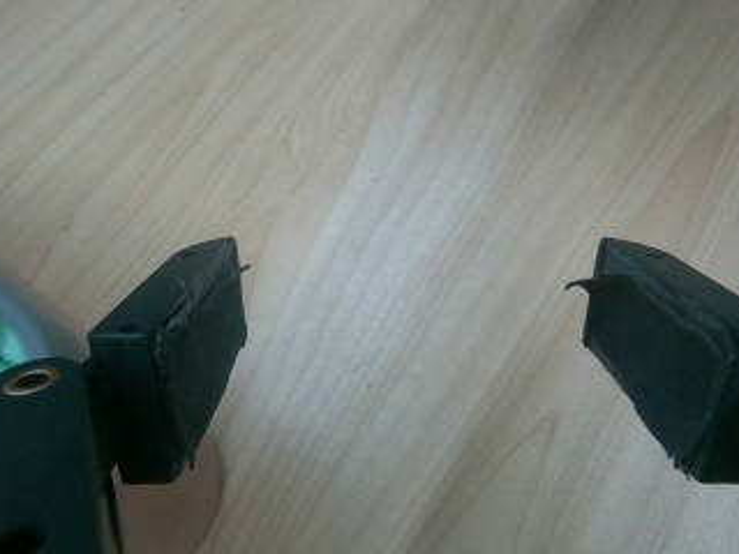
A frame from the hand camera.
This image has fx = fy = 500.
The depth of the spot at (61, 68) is 31.0 cm.
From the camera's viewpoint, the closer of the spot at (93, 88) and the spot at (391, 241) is the spot at (391, 241).
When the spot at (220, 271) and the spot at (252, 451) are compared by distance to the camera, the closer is the spot at (220, 271).
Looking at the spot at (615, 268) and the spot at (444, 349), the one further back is the spot at (444, 349).
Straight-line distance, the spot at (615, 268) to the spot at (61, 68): 34.5 cm.
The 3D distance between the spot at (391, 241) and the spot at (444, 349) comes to 5.1 cm.
